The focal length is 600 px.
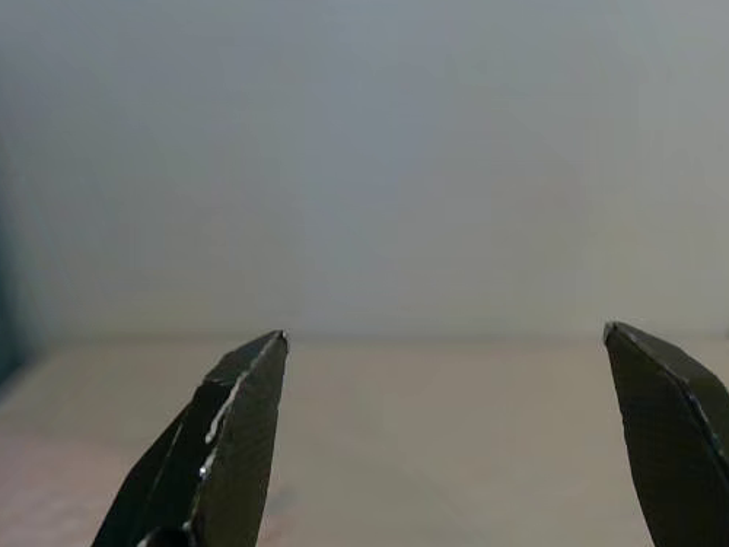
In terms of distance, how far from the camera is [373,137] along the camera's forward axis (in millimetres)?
849

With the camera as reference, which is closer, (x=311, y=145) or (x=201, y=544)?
(x=201, y=544)

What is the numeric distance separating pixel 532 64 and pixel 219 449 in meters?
0.854

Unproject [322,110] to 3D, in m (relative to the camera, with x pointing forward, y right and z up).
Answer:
(0.827, -0.059, 0.230)

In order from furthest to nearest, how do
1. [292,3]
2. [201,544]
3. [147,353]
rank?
[147,353]
[292,3]
[201,544]

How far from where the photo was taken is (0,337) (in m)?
0.879

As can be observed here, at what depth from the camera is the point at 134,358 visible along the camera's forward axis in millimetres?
895

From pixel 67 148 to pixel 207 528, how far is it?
34.28 inches

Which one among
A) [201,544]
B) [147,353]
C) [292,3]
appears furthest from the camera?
[147,353]

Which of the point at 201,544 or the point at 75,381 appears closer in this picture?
the point at 201,544

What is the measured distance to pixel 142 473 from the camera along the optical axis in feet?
0.251

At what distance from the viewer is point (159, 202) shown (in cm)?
86.0

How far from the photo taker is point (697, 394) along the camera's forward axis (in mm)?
80

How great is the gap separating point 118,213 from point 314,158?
0.288 m

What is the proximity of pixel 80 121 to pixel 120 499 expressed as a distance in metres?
0.857

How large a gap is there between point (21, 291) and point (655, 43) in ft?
3.262

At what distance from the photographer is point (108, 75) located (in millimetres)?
802

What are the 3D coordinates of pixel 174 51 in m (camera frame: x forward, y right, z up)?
(0.795, -0.255, 0.298)

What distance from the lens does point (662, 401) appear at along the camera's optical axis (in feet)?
0.284

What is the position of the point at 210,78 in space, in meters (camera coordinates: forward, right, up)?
(0.806, -0.209, 0.266)

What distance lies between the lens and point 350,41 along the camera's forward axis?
0.793 m

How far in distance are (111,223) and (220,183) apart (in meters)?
0.166

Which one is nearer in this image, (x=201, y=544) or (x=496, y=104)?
(x=201, y=544)
